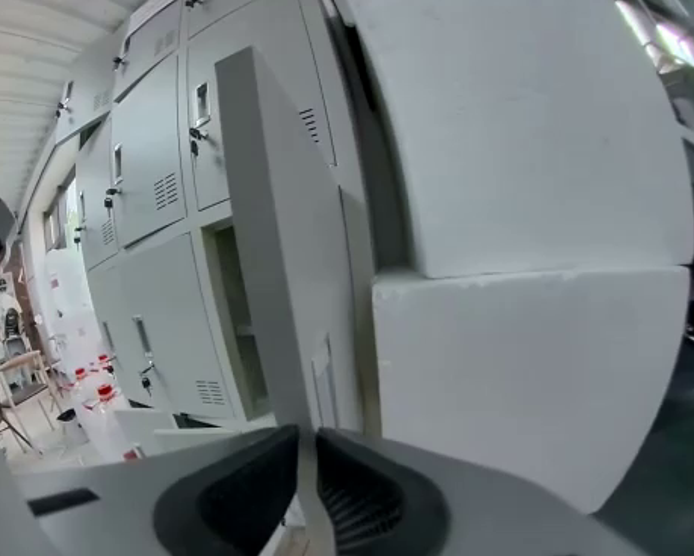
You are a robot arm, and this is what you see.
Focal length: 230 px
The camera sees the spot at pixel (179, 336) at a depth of 40.4 centimeters.
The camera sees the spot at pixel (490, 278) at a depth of 24.2 centimeters.
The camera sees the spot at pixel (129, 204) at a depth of 39.7 centimeters.
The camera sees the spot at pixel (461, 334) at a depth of 24.5 centimeters.
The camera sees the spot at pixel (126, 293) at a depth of 41.2 centimeters.
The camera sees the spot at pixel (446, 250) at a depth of 25.7 centimeters.
